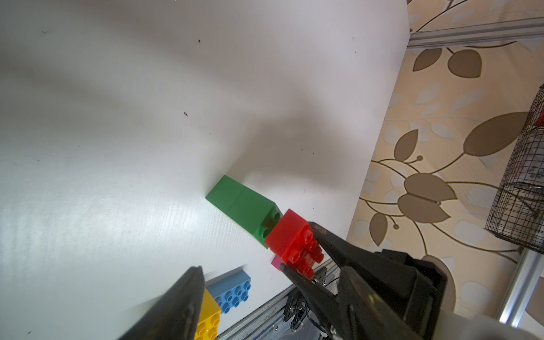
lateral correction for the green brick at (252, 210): Left.
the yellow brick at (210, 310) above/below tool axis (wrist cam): Down by 129 mm.
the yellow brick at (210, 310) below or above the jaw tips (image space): Below.
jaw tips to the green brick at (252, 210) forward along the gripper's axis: 72 mm.
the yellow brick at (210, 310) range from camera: 201 mm.
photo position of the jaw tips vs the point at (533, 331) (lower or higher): Higher.
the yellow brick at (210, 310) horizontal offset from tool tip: Left by 65 mm.
